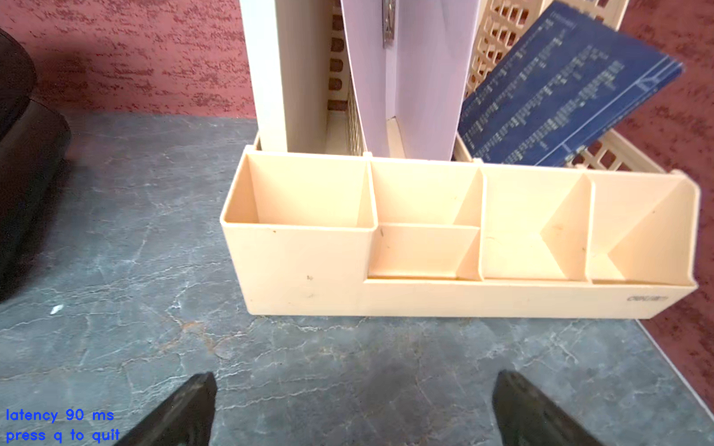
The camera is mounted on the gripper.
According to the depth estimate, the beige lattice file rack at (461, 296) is 214 mm from the camera.
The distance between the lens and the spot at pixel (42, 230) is 252 mm.
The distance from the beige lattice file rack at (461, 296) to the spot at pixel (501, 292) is 28 mm.
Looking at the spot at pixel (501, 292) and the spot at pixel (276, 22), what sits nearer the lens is the spot at pixel (276, 22).
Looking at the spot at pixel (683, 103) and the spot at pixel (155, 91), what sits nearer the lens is the spot at pixel (683, 103).
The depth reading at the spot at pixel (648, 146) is 302 mm.
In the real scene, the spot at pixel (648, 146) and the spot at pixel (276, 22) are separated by 363 mm, point to point.
